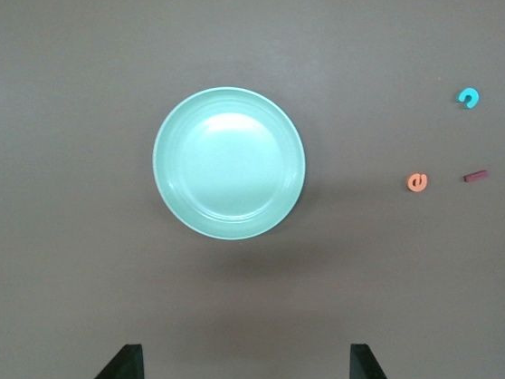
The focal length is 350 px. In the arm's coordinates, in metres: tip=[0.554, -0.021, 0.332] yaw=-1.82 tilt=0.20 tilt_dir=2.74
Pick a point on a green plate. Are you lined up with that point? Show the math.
Green plate: at (229, 156)
Spot straight below the gripper: (269, 194)
Offset right in the image ≈ -0.053 m
Offset up in the image ≈ 0.054 m
Image right, in the arm's axes = (cos(yaw), sin(yaw)) = (cos(-1.82), sin(-1.82)) = (-0.247, -0.969)
Image up, in the arm's axes = (-sin(yaw), cos(yaw)) = (0.969, -0.247)
Move = offset right · image right + offset up · image up = -0.053 · (-0.247, -0.969) + 0.054 · (0.969, -0.247) = (0.065, 0.038) m
Goal = tip + move = (0.554, -0.021) + (0.065, 0.038) = (0.619, 0.017) m
Distance to move = √(0.065² + 0.038²) = 0.075 m
Lined up (within 0.02 m)? 0.075 ≥ 0.02, so no
